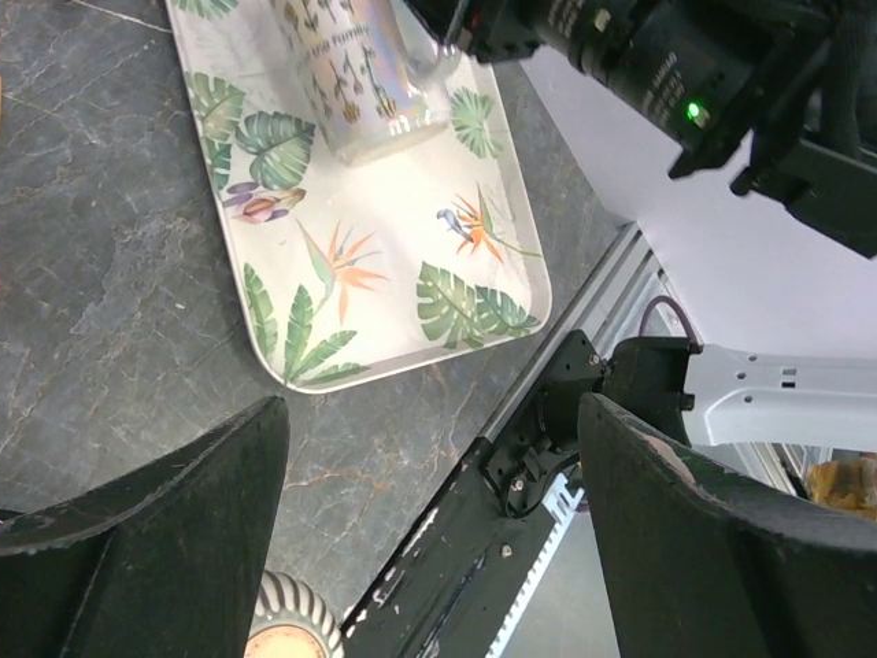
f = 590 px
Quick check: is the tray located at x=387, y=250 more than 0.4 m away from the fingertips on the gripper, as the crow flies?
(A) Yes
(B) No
B
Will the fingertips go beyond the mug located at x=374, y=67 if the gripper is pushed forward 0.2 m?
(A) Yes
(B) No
B
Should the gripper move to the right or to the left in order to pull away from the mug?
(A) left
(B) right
B
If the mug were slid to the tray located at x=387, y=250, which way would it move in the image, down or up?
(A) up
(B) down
B
